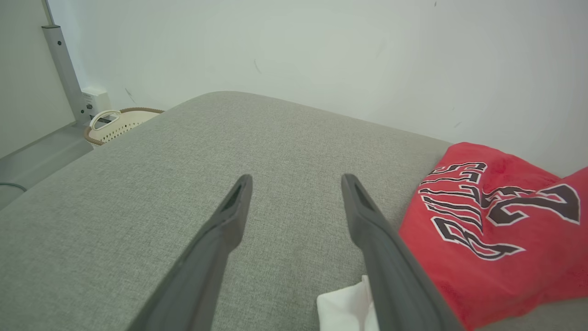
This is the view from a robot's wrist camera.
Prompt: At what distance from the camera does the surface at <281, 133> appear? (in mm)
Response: about 317 mm

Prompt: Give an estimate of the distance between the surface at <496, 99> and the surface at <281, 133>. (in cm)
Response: about 56.1 cm

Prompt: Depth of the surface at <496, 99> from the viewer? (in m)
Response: about 0.516 m

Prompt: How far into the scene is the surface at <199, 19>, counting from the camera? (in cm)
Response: about 56.7 cm

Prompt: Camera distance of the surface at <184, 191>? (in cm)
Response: about 21.1 cm

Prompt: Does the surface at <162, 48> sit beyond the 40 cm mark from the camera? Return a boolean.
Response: true

